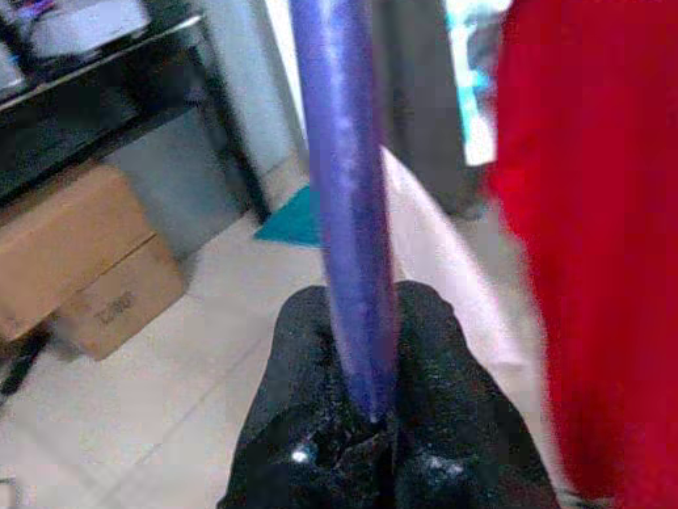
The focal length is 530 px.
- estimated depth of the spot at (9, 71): 49 inches
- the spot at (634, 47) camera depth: 12 inches
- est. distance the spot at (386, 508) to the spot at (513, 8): 17 inches
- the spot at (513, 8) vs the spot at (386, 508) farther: The spot at (513, 8)
